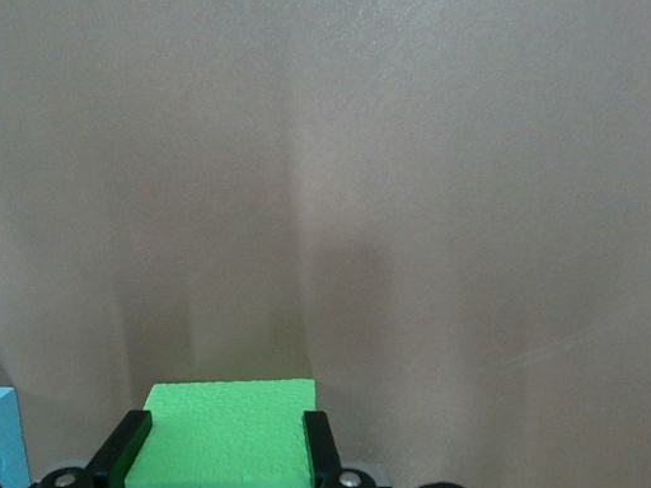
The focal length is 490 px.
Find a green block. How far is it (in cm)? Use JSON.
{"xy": [219, 478], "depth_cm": 12.6}
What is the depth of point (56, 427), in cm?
19.5
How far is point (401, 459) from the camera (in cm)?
18.5
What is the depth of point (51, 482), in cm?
11.6
